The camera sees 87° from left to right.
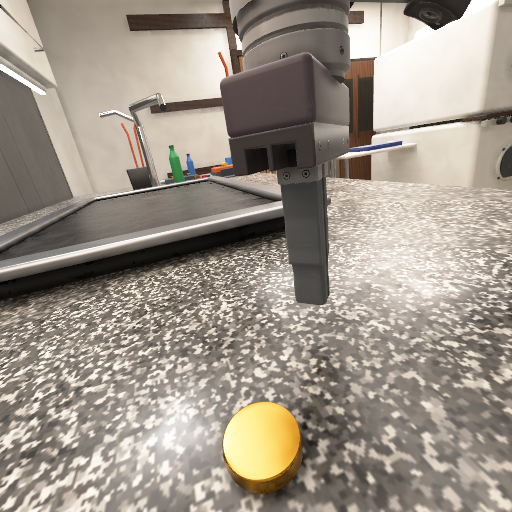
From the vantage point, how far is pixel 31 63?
6.393 ft

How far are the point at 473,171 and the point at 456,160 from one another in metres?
0.213

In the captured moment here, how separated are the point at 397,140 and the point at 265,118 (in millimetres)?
4204

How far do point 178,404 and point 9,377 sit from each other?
169 mm

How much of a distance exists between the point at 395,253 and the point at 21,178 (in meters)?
2.093

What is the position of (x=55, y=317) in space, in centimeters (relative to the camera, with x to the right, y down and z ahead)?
(-24.1, 7.4, 32.0)

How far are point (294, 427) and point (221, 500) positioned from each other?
1.85 inches

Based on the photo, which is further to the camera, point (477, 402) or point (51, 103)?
point (51, 103)

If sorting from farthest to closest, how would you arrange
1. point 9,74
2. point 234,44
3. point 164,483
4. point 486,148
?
point 234,44, point 486,148, point 9,74, point 164,483

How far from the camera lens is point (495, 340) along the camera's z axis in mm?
190

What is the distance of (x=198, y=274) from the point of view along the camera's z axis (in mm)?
377

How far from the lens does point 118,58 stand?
319.8 centimetres

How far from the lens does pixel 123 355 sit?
235 mm

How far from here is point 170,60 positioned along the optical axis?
3369 millimetres

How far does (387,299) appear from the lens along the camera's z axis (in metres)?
0.255

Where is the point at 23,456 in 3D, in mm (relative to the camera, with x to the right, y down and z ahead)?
(-140, 121, 161)

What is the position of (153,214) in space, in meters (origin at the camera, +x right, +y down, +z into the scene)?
(-0.268, -0.108, 0.695)

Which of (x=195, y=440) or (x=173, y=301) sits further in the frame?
(x=173, y=301)

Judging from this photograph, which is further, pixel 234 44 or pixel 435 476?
pixel 234 44

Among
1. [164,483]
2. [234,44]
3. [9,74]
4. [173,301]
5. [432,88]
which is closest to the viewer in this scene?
[164,483]

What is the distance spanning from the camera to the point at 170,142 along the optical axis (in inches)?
143.60

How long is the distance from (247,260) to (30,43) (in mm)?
2875

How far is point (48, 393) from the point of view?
0.206 m
